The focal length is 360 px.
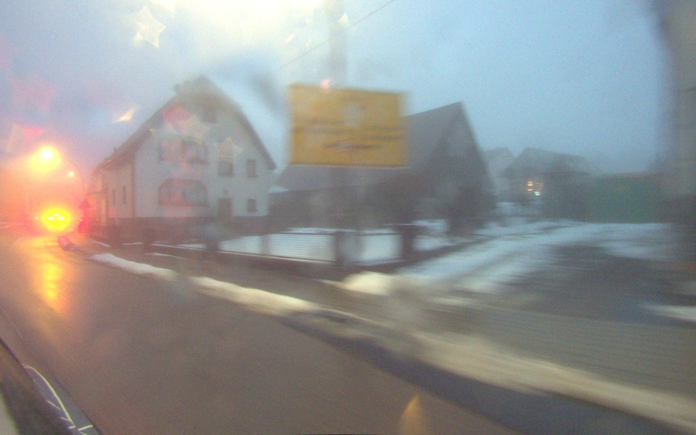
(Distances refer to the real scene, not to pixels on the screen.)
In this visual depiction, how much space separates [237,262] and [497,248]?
7.76 metres

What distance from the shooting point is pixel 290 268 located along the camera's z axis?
8.89m

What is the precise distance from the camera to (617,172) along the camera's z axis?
1726cm

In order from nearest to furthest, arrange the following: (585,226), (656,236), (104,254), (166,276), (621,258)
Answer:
(621,258) → (166,276) → (656,236) → (585,226) → (104,254)

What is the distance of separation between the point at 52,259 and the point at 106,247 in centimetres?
517

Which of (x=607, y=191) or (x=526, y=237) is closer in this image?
(x=526, y=237)

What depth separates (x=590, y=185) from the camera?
1815 centimetres

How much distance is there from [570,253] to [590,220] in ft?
36.6

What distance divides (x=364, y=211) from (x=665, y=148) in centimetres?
967

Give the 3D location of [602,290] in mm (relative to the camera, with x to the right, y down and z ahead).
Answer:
(4360, 1210, 6072)

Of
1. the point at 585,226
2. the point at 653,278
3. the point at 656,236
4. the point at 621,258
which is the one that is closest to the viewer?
the point at 653,278

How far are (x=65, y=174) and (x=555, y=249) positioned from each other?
11.0m

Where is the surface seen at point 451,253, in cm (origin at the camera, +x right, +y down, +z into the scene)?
(310, 103, 1028)

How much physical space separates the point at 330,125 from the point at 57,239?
36.5 m

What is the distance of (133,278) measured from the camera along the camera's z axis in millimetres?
9461

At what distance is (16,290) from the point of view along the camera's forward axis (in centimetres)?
807

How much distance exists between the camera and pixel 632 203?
1688 cm

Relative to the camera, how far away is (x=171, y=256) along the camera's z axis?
1364cm

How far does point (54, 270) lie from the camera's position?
38.2 feet

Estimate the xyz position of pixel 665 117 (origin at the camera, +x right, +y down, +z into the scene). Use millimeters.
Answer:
(8152, -2419, 9120)

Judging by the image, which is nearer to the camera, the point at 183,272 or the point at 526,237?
the point at 183,272

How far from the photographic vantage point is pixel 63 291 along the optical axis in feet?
25.7

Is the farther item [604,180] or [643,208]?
[604,180]
